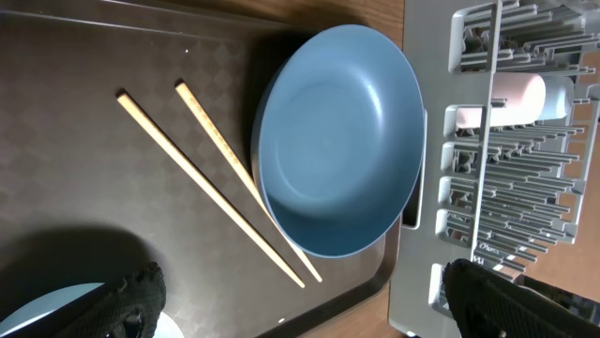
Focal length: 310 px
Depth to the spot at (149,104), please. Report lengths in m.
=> Looks like 0.207 m.
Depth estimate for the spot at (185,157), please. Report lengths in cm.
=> About 22.6 cm.
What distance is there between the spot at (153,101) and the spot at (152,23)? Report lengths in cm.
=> The distance is about 5.1 cm.
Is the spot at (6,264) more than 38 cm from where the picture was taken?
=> no
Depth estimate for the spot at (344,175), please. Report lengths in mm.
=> Somewhere near 329 mm.
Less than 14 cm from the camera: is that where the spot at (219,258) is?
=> no
